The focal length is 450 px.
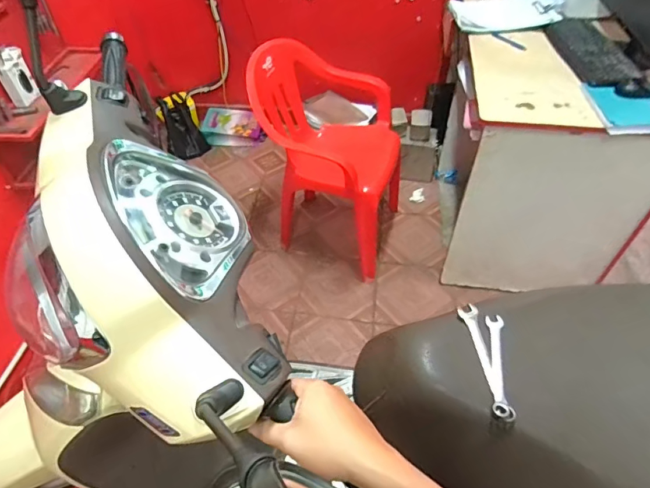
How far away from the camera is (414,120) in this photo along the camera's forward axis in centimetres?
212.1

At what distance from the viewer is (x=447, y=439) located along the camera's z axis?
60.8 cm

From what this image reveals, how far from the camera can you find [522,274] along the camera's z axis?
1.70 m

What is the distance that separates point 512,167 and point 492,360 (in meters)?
0.93

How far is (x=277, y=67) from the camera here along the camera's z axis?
62.51 inches

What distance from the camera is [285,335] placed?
5.426 feet

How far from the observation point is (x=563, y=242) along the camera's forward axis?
157.6 centimetres

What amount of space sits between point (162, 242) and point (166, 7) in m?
2.25

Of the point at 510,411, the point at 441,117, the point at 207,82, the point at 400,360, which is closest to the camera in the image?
the point at 510,411

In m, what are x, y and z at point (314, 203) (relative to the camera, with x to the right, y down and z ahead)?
(-0.051, -0.185, 2.099)

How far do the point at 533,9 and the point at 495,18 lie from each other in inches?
6.50

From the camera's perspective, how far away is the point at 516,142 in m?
1.33

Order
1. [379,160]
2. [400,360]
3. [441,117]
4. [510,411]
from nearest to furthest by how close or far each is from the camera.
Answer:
[510,411], [400,360], [379,160], [441,117]

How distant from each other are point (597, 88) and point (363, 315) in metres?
1.02

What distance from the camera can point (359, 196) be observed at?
60.62 inches

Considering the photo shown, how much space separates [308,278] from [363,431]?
1.45 meters

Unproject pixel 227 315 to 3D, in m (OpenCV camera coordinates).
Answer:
(-0.093, 0.067, 0.422)

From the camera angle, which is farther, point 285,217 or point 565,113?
point 285,217

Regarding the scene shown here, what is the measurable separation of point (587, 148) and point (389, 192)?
855 mm

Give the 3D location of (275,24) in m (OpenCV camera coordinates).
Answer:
(-0.256, -1.109, 2.280)

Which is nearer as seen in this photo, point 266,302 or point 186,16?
point 266,302

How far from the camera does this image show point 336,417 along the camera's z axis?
0.40m
